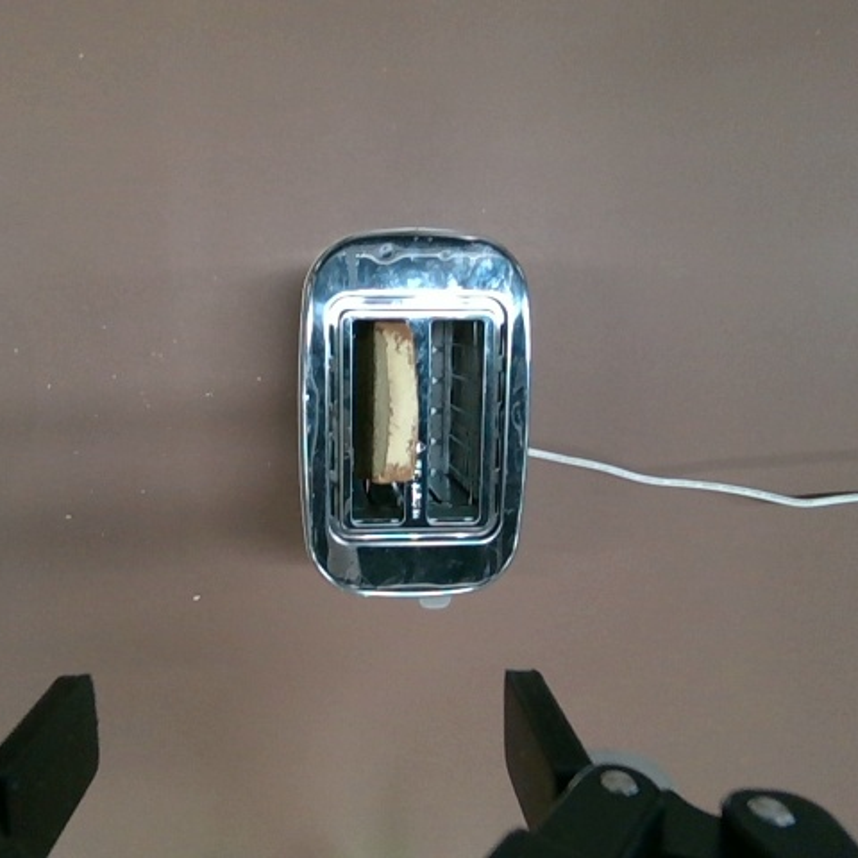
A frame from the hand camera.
How far to the left or right of where the gripper is pointing is the toaster at column 417, row 295? [cm] Return JSON. Use signs: + is right.
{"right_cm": 5.8}
Please estimate how far the bread at column 392, row 404 lies ahead of the gripper tips along its pointing axis. [cm] Return JSON.
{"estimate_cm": 26.1}
How far must I translate sideways so my jaws align with the bread at column 392, row 404? [cm] Return JSON. Positive means right.
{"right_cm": 4.0}
gripper pushed 70cm where it points... still short of the toaster at column 417, row 295? Return JSON.
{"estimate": false}
Point the gripper at the bread at column 392, row 404: going by the camera picture, up or down? Return JSON.
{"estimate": "up"}
